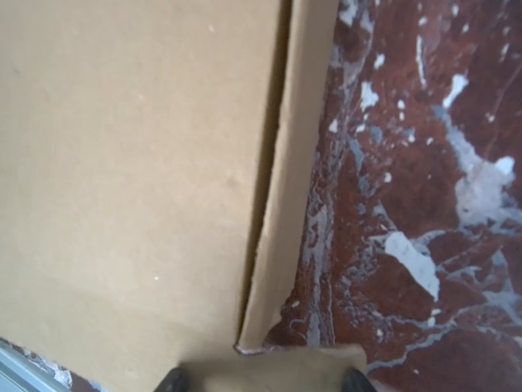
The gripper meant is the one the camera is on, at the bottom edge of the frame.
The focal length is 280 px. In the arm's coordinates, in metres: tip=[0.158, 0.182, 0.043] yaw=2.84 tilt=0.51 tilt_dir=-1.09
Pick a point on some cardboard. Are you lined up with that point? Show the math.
Cardboard: at (122, 105)
Where the gripper would land: (292, 330)
Offset right in the image: about -0.041 m
Offset up in the image: about 0.084 m
Image right, in the arm's axes = (cos(yaw), sin(yaw)) = (cos(2.84), sin(2.84)) = (-0.955, 0.297)
Image up, in the arm's axes = (-sin(yaw), cos(yaw)) = (-0.297, -0.955)
Move = offset right * image right + offset up * image up = -0.041 * (-0.955, 0.297) + 0.084 * (-0.297, -0.955) = (0.014, -0.092) m
New position = tip + move = (0.158, 0.182) + (0.014, -0.092) = (0.172, 0.090) m
Length of the move = sqrt(0.014^2 + (-0.092)^2) = 0.093 m
Lined up (within 0.02 m)? 0.093 >= 0.02, so no
